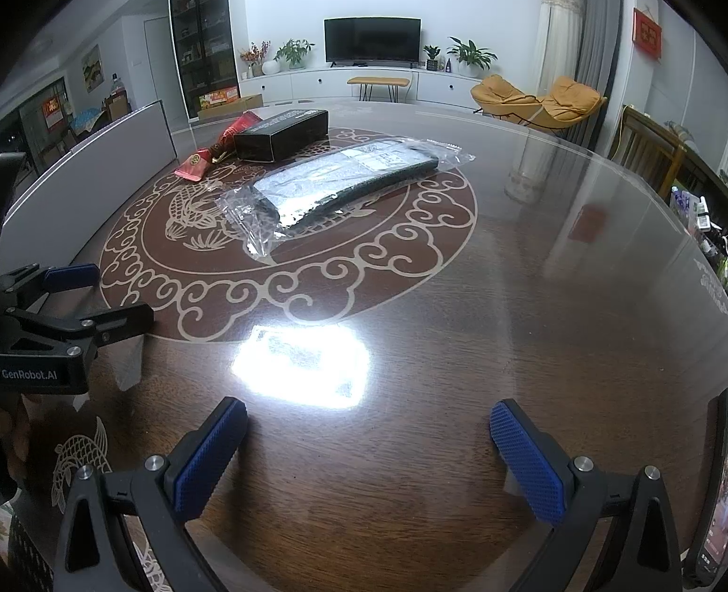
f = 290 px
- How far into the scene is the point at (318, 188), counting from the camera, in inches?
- roughly 8.2 inches
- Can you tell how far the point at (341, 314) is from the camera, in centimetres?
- roughly 14.6 centimetres
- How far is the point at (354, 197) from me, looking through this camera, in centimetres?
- roughly 21.6 centimetres
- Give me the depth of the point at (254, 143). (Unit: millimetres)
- roughly 259 millimetres
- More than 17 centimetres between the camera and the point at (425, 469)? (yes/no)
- no
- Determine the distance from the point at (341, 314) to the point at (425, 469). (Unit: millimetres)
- roughly 84 millimetres
